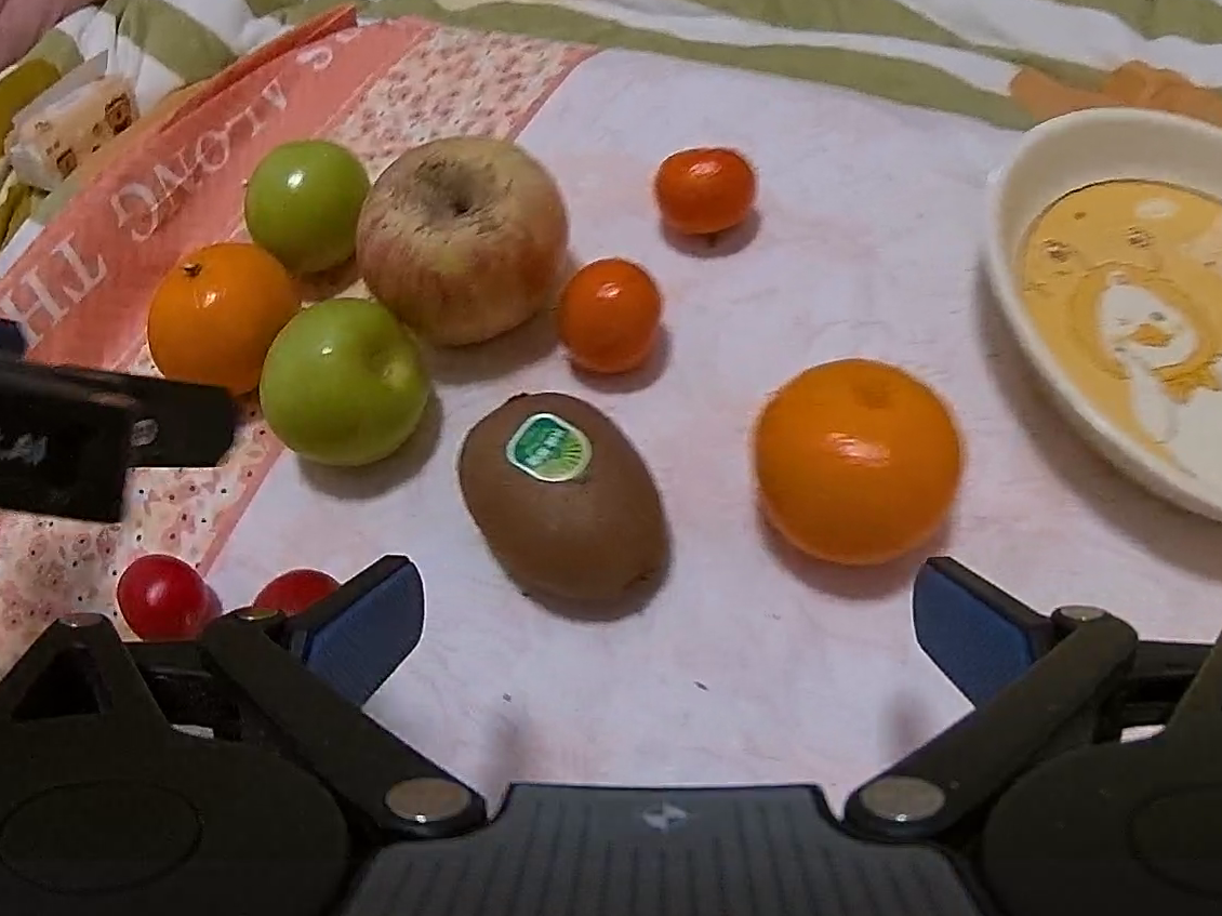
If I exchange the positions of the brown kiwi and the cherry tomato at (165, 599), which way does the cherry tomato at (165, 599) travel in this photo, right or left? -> right
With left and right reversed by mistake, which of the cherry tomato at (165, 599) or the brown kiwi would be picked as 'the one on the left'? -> the brown kiwi
